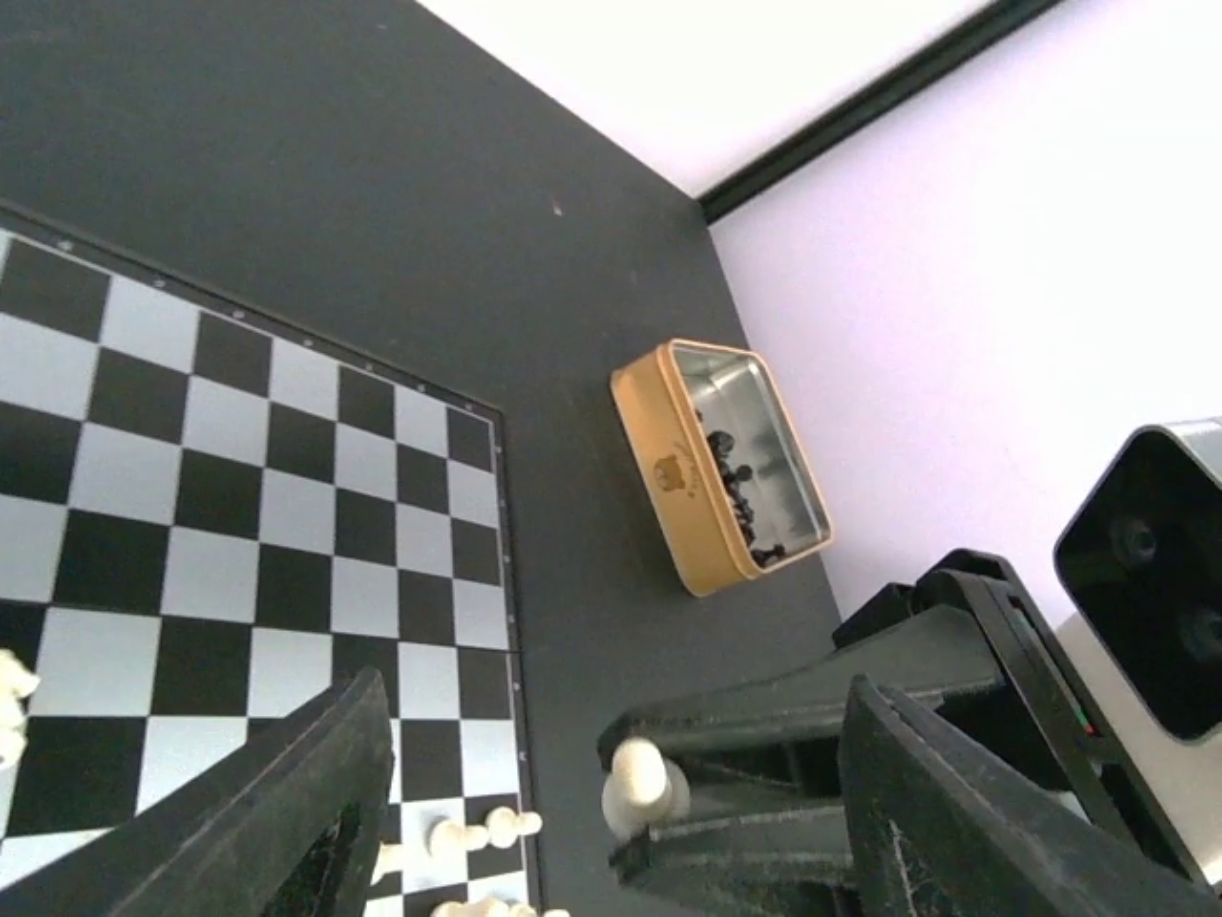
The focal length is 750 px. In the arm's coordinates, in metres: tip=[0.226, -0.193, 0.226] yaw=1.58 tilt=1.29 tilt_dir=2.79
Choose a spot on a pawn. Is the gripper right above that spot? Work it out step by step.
Pawn: at (638, 784)
Spot straight below the gripper: (32, 881)
Gap right in the image ≈ 0.027 m
Gap up in the image ≈ 0.002 m
Image right, in the arm's axes = (cos(yaw), sin(yaw)) = (cos(1.58), sin(1.58)) = (-0.009, 1.000)
Image up, in the arm's axes = (-sin(yaw), cos(yaw)) = (-1.000, -0.009)
Move = gap right × image right + gap up × image up = 0.027 × (-0.009, 1.000) + 0.002 × (-1.000, -0.009) = (-0.002, 0.027) m
Goal = tip + move = (0.226, -0.193) + (-0.002, 0.027) = (0.224, -0.166) m
Distance to move = √((-0.002)² + 0.027²) = 0.027 m
Lined up (within 0.02 m)? 0.027 ≥ 0.02, so no
